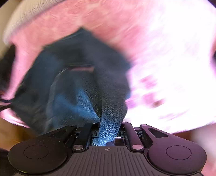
[request] I need to know: is the bedcover near (108, 27) over 0.25 m from the camera?
[reply] yes
[request] What distance separates the surface at (118, 156) from the camera? Answer in m.
[reply] 0.053 m
[request] Okay, the surface at (188, 54) versus the surface at (98, 6): which one's closer to the camera?
[reply] the surface at (188, 54)
[request] From where this photo was taken, how far away is the surface at (176, 154)? Answer in m.
[reply] 0.044 m
[request] What's the distance to the surface at (184, 101) from the camera position? Answer in m.
[reply] 0.277 m
[request] What's the distance from my viewpoint to the surface at (151, 141)? Answer in m.
[reply] 0.065 m
[request] Estimate how far from the lens the surface at (54, 140) is. Answer in m.
[reply] 0.061 m
